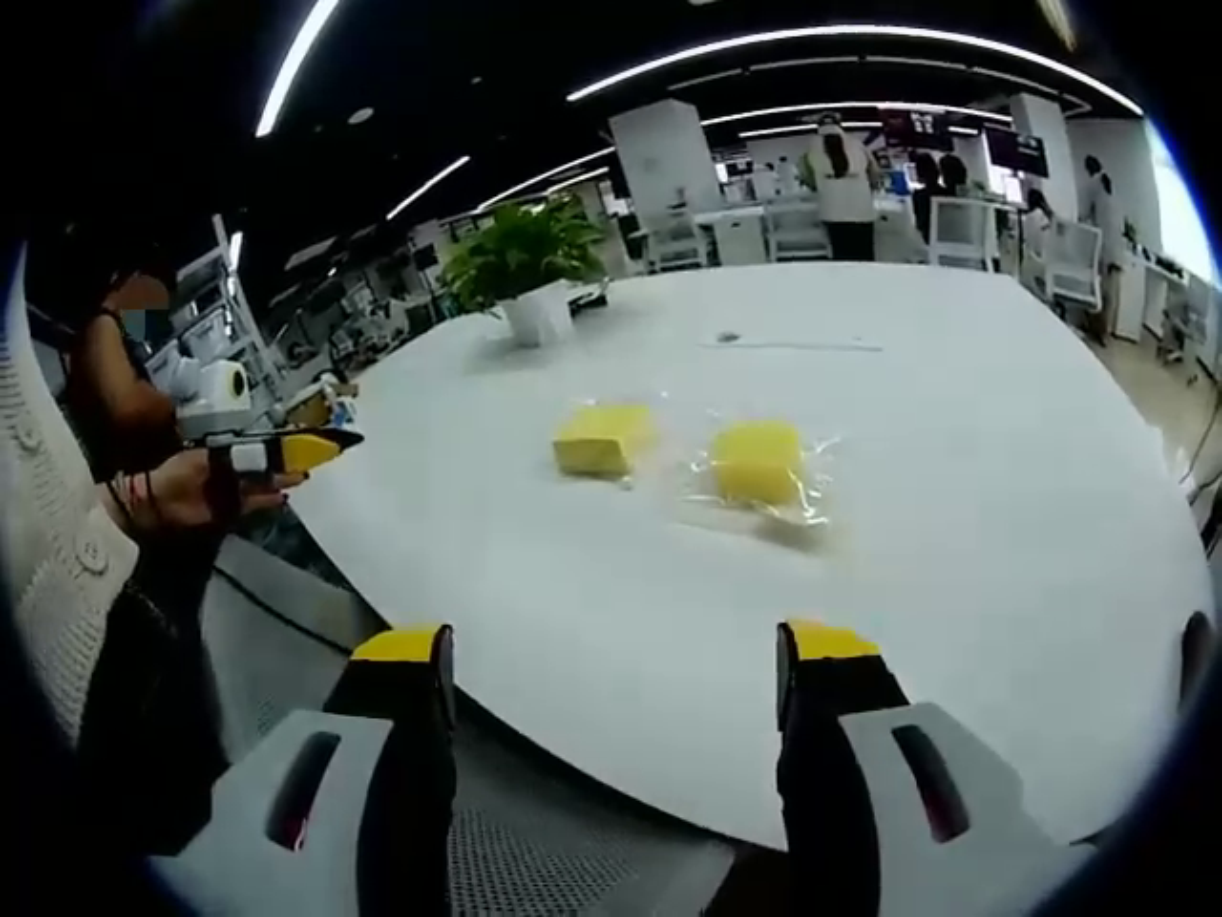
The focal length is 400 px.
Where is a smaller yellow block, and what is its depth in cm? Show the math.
Pixel: (600, 440)
Endpoints: (554, 440), (653, 440)
Size in the image = 653 - 554 = 99 px
Real size ≈ 10.6 cm
Depth = focal length · real size / size in the image = 400 · 10.6 / 99 = 42.8 cm
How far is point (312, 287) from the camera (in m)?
4.271
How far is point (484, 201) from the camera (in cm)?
487.8
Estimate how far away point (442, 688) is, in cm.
7.8
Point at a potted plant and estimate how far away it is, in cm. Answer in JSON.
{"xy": [520, 262], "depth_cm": 74.3}
